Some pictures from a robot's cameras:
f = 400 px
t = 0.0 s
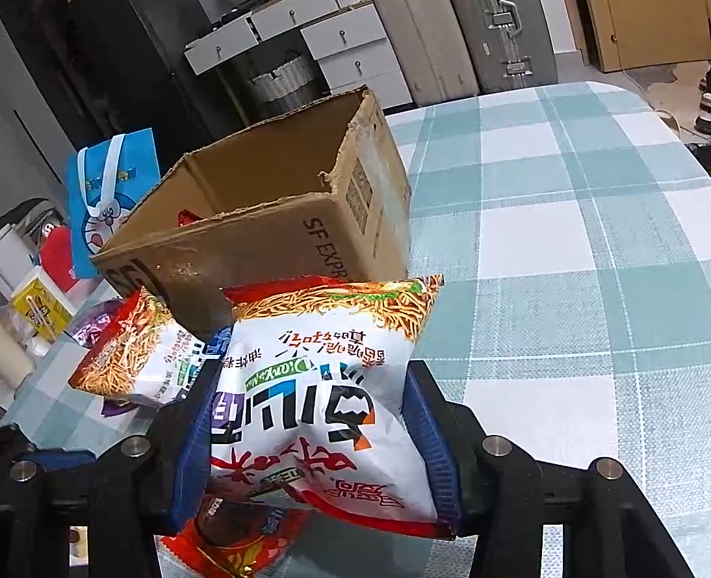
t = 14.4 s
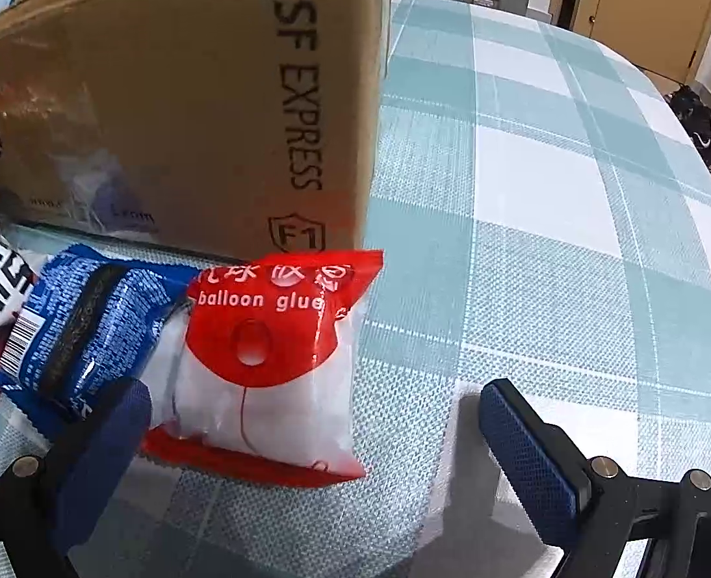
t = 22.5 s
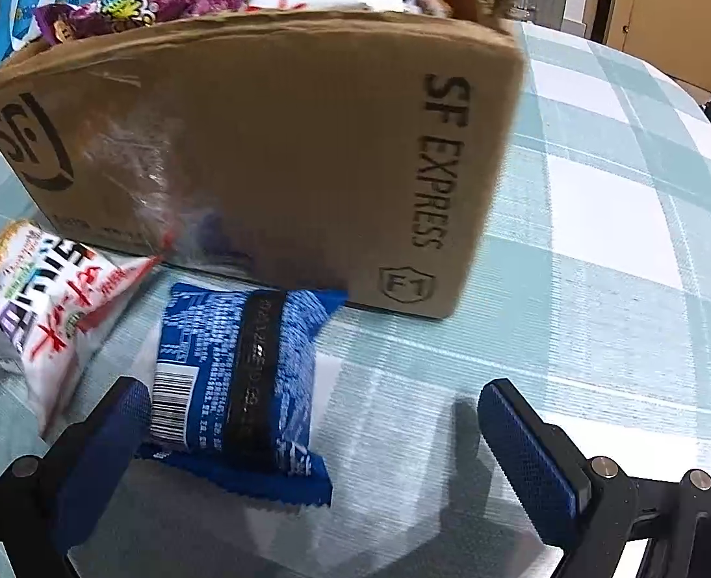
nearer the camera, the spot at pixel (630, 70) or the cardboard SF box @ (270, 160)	the cardboard SF box @ (270, 160)
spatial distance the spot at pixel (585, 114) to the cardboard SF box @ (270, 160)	27.3 cm
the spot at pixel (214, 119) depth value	9.4 cm
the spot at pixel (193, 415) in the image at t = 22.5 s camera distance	11.1 cm
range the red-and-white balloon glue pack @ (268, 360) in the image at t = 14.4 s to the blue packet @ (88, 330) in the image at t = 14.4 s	5.3 cm
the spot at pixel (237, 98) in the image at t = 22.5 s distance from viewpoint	8.6 cm
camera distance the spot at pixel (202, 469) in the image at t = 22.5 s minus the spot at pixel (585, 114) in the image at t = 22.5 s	-13.7 cm
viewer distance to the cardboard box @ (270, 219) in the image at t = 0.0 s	19.4 cm
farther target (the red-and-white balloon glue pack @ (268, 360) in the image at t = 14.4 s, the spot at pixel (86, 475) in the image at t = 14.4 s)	the red-and-white balloon glue pack @ (268, 360) in the image at t = 14.4 s
